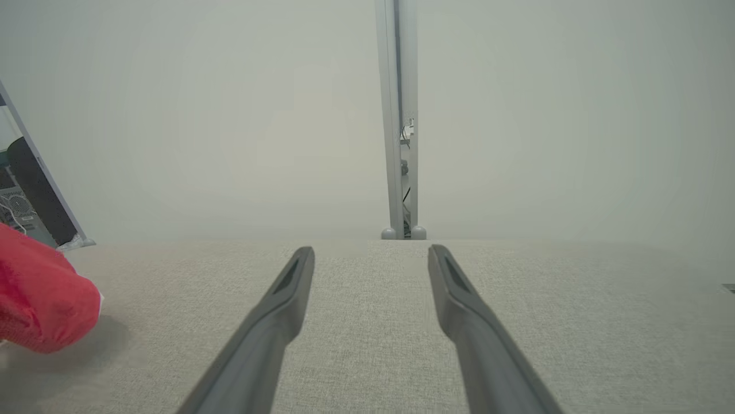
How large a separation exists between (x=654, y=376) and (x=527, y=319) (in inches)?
3.69

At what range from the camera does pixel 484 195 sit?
666 mm

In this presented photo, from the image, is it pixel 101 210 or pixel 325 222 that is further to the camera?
pixel 101 210

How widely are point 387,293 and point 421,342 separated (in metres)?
0.074

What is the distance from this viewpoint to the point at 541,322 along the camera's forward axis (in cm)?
25.7

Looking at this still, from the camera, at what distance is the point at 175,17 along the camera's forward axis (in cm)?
57.6

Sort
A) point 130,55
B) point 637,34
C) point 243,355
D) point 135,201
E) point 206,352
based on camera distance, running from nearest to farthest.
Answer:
point 243,355 → point 206,352 → point 637,34 → point 130,55 → point 135,201

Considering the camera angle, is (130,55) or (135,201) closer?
(130,55)

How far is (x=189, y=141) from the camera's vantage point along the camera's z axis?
2.296 ft

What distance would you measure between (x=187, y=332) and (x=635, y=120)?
2.691 ft

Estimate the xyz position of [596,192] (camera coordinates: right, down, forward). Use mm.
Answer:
(508, -85, 615)

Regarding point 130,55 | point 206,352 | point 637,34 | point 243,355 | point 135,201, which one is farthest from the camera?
point 135,201

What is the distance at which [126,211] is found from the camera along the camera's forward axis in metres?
0.820

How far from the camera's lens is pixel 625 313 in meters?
0.260

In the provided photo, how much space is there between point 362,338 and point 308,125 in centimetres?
53.2

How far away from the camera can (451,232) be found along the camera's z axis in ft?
2.386

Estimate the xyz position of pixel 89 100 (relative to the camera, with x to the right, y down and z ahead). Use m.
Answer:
(-0.693, -0.325, 0.677)

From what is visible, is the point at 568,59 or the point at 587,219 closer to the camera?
the point at 568,59

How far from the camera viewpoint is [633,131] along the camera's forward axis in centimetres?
54.7

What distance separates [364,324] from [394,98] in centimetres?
50.1

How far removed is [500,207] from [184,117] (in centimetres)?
79.0

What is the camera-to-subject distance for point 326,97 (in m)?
0.614

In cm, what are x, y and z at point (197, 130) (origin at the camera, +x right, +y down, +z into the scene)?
(-41.3, -24.5, 68.3)
